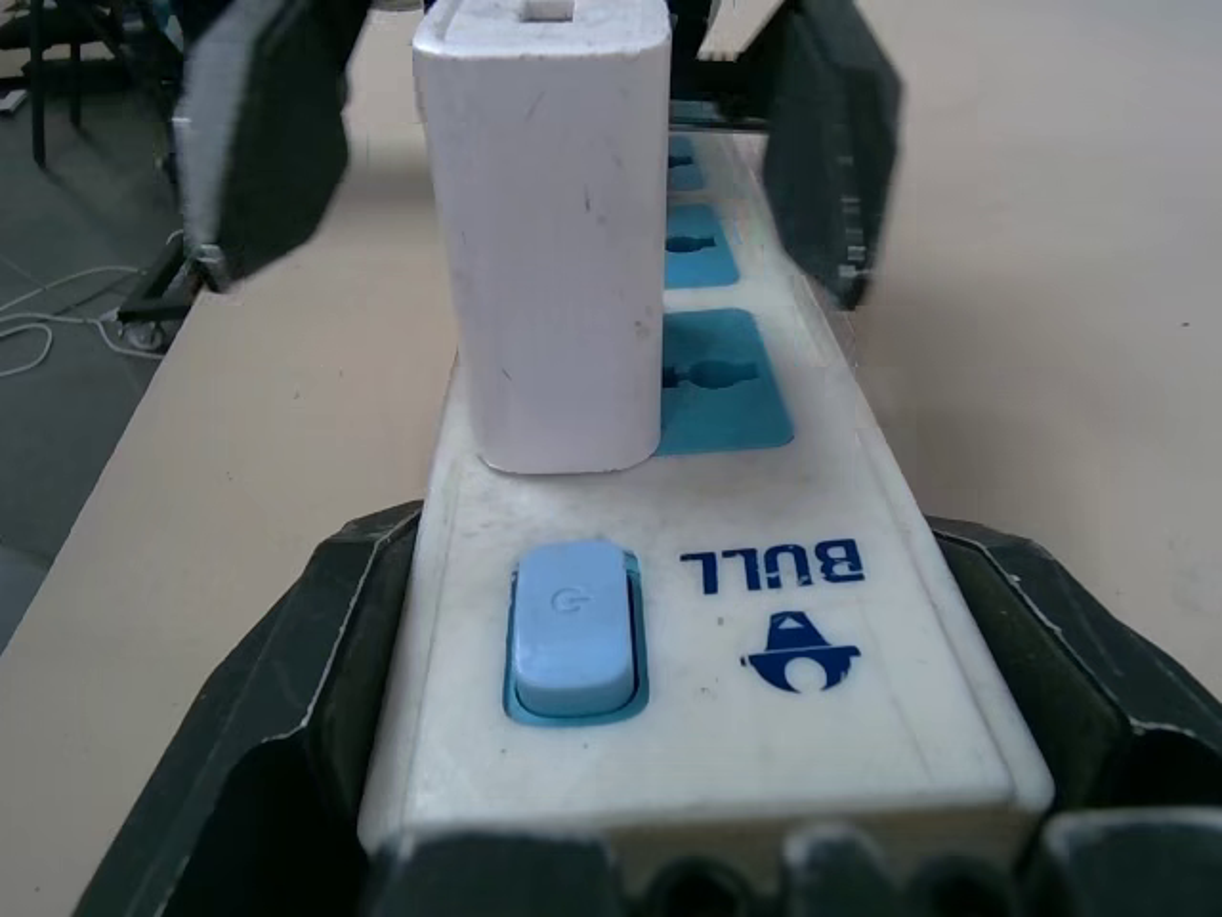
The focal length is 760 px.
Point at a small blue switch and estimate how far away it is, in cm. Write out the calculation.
Pixel: (569, 640)
Edge pixels: (512, 628), (631, 628)
Size in pixels = 631 - 512 = 119 px
Actual size ≈ 1.1 cm
Distance from the camera = focal length * actual size / size in pixels = 760 * 1.1 / 119 = 7.0 cm
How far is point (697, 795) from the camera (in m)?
0.061
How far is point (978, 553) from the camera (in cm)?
7.9
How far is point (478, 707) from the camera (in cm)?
6.6
